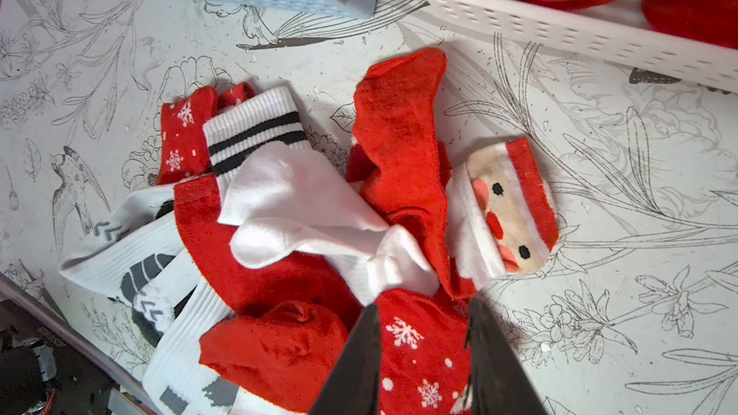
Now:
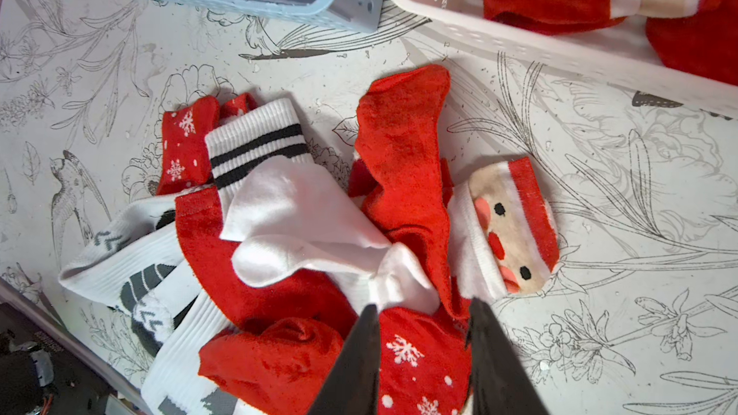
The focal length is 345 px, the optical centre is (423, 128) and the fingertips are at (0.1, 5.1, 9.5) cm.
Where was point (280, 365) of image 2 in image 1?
[279, 347]
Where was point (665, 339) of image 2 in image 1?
[666, 316]
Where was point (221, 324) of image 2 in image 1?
[221, 313]
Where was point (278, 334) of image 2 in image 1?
[277, 317]
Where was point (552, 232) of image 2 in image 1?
[551, 211]
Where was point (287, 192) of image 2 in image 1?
[284, 176]
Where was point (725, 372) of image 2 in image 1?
[728, 349]
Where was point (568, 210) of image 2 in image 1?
[566, 190]
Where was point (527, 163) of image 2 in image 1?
[525, 144]
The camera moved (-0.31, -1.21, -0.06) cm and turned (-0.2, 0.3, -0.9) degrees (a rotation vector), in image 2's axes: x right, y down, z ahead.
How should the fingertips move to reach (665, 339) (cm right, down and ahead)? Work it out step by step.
In image 1: (666, 316)
Lens distortion: small, but non-square pixels can throw off triangulation
Depth ≈ 21.1 cm
Right of the camera ≈ 14.8 cm
Down from the camera ≈ 12.1 cm
Offset = (right, down, depth) − fingertips = (14.8, 12.1, 21.1) − (0.1, 5.1, 9.5) = (14.7, 7.0, 11.6) cm
Between the fingers? no
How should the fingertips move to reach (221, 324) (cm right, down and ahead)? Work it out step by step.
In image 1: (221, 313)
Lens distortion: small
Without the rotation = (221, 313) rotated by (0.2, -0.3, 0.9) degrees = (216, 309)
Parallax in y = 309 − 324 = -15 px
Pixels from centre = 309 − 128 = 181 px
Depth = (focal length × move down − pixels from centre × move ahead) / parallax = (345 × (-1.21) − 181 × (-0.06)) / (-15) = (-417.45 − (-10.86)) / (-15) = -406.59 / (-15) = 27.1 cm
Right of the camera ≈ -15.9 cm
Down from the camera ≈ 14.4 cm
Offset = (right, down, depth) − fingertips = (-15.9, 14.4, 27.1) − (0.1, 5.1, 9.5) = (-16.0, 9.3, 17.6) cm
Between the fingers? no
